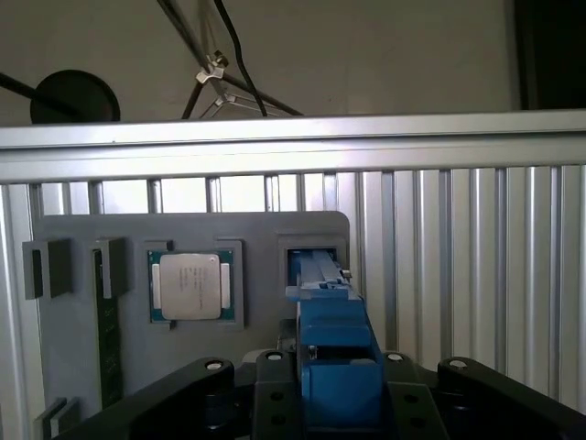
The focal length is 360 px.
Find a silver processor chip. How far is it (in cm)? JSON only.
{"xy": [189, 275], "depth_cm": 22.8}
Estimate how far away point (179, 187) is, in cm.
24.4
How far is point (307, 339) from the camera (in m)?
0.104
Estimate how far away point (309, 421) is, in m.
0.091
